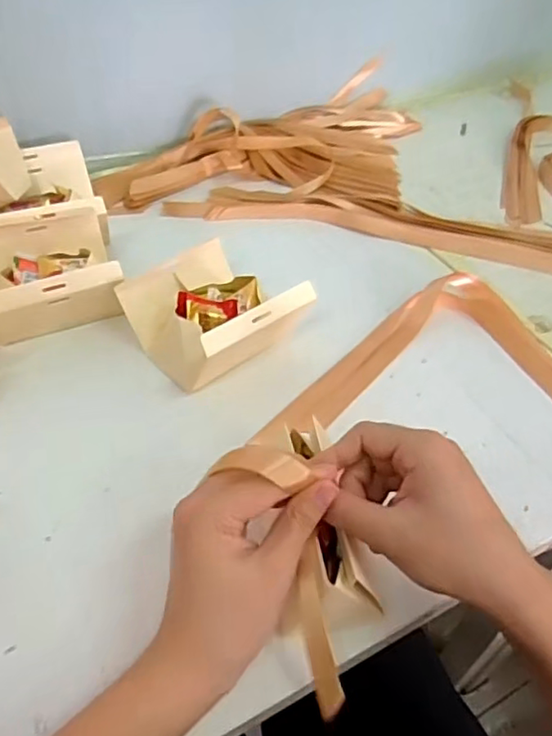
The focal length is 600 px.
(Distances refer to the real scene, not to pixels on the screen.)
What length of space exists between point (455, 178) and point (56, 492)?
0.660 m

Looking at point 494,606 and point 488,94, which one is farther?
point 488,94

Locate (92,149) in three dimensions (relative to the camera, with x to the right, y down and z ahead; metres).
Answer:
(-0.253, -0.301, 0.822)

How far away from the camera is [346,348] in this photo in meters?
0.608

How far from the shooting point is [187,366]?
0.546 m

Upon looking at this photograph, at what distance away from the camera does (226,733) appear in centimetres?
37.4

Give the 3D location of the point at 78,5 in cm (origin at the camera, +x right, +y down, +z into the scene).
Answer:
(-24.4, -44.8, 73.3)

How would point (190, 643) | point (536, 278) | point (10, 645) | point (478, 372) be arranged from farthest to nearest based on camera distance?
point (536, 278) → point (478, 372) → point (10, 645) → point (190, 643)

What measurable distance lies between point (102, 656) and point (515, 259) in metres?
0.605

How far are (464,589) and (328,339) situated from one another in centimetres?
32.0

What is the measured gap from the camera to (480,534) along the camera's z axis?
35.1 cm

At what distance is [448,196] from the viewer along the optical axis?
0.803 meters

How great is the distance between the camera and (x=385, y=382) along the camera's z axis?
1.897 ft

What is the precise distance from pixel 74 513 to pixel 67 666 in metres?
0.113

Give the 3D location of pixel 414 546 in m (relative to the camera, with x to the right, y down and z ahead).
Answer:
(0.079, 0.102, 0.347)

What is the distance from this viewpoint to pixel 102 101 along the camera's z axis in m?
0.801

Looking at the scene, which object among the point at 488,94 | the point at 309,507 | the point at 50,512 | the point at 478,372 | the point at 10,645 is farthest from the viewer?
the point at 488,94

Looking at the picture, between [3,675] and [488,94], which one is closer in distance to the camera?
[3,675]

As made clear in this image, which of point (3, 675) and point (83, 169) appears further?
point (83, 169)

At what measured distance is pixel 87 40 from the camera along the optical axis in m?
0.758

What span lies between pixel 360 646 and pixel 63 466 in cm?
27.4

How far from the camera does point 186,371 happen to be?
0.547 m

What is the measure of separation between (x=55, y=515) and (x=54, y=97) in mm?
562
